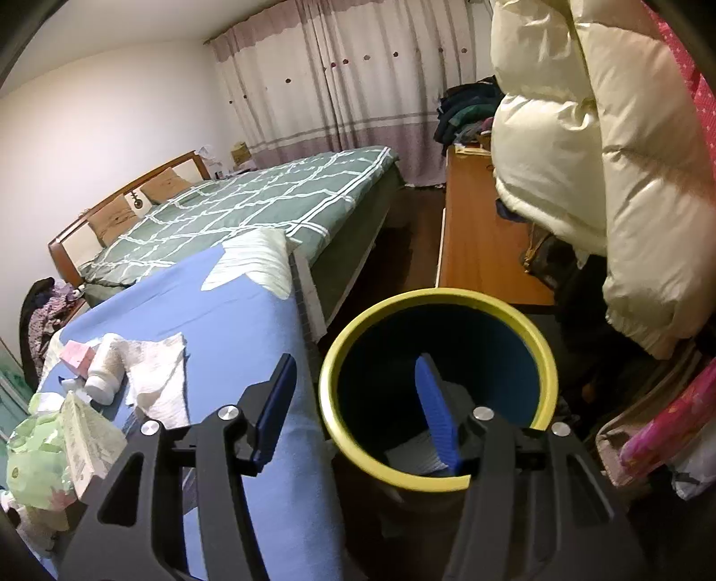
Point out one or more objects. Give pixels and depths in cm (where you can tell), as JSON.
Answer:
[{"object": "yellow-rimmed blue bin", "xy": [331, 371], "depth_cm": 26.7}, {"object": "wooden cabinet", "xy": [475, 242], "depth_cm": 63.5}, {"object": "white tissue", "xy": [157, 376], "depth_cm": 22.1}, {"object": "cream puffer coat", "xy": [604, 157]}, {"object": "small white bottle", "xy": [105, 371]}, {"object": "green-quilted bed", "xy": [251, 210], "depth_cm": 126.4}]

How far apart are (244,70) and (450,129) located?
100.81 inches

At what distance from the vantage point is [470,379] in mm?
358

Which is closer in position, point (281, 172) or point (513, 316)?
point (513, 316)

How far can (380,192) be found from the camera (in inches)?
61.06

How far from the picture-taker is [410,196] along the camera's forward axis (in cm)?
265.5

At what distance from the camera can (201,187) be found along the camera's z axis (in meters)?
2.235

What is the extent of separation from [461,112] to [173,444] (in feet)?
7.489

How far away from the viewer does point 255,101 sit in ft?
8.362

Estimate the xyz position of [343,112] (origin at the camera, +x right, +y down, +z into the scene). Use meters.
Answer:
(-0.122, -1.887, 2.422)

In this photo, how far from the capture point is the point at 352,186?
1215mm

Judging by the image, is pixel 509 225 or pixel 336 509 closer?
pixel 336 509

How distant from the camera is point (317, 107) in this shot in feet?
8.058

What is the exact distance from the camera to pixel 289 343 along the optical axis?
25.8 centimetres

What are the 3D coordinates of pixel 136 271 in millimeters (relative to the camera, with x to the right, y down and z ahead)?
(-1122, -113, 1084)

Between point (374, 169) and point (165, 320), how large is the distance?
144.3 cm

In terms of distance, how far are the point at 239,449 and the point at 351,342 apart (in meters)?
0.241

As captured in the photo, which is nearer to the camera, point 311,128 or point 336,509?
point 336,509
